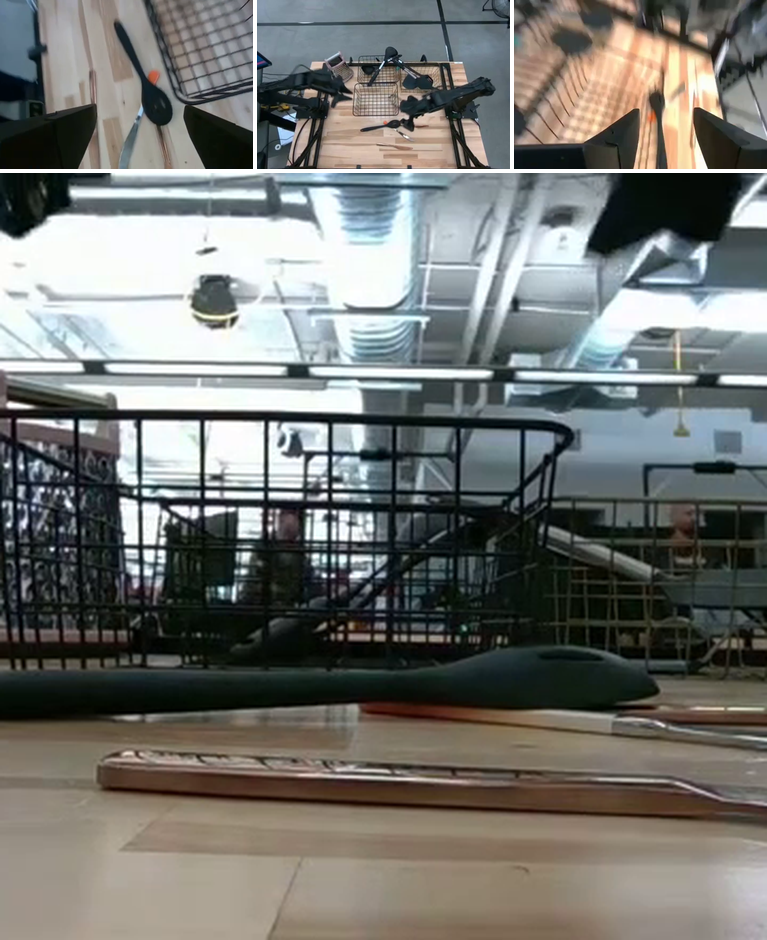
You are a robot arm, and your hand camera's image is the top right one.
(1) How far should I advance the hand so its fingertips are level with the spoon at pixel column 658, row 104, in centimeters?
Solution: That'd be 35.7 cm.
